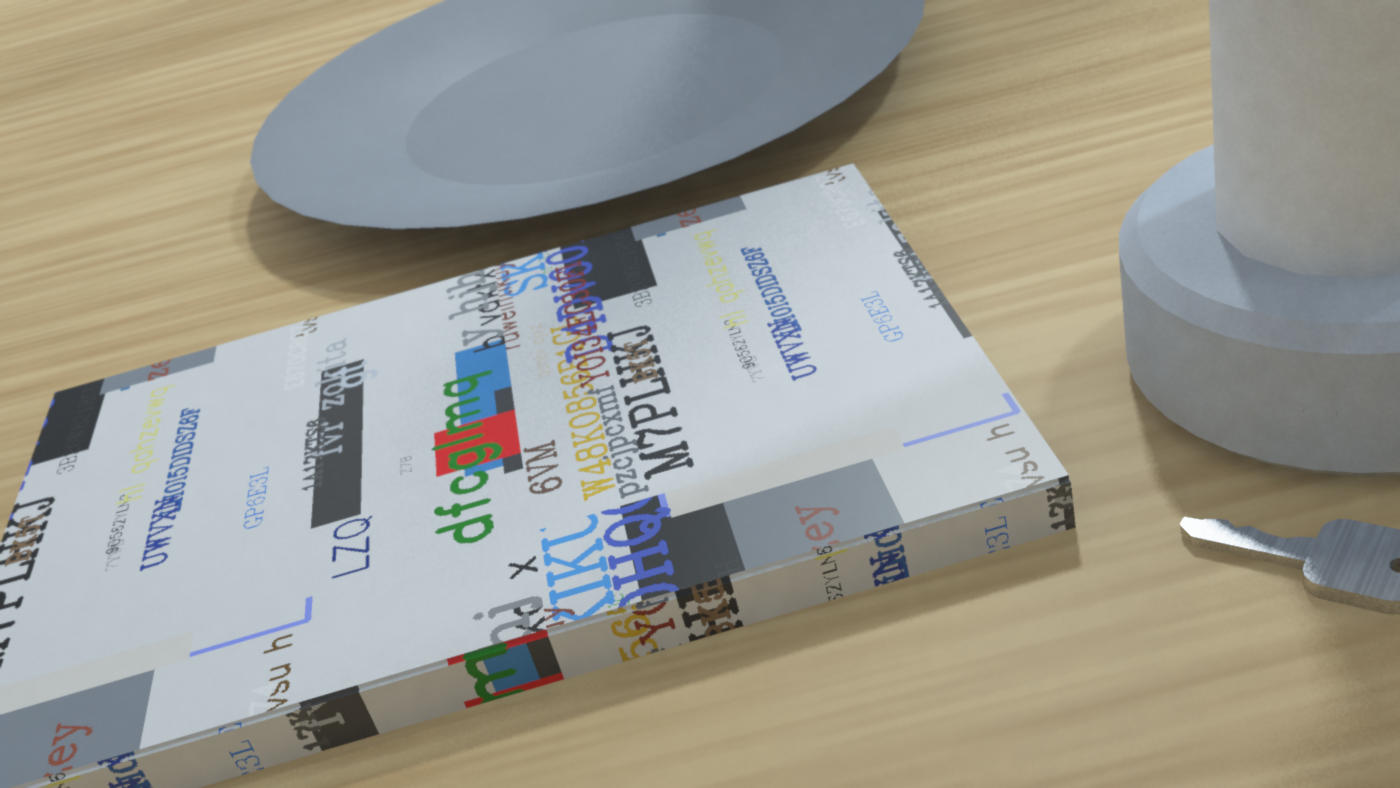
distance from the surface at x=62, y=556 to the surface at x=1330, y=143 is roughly 28.0 centimeters
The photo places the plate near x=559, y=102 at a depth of 52.6 centimeters.
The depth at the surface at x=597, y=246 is 40.8 centimeters.
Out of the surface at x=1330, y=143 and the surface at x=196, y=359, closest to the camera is the surface at x=1330, y=143.
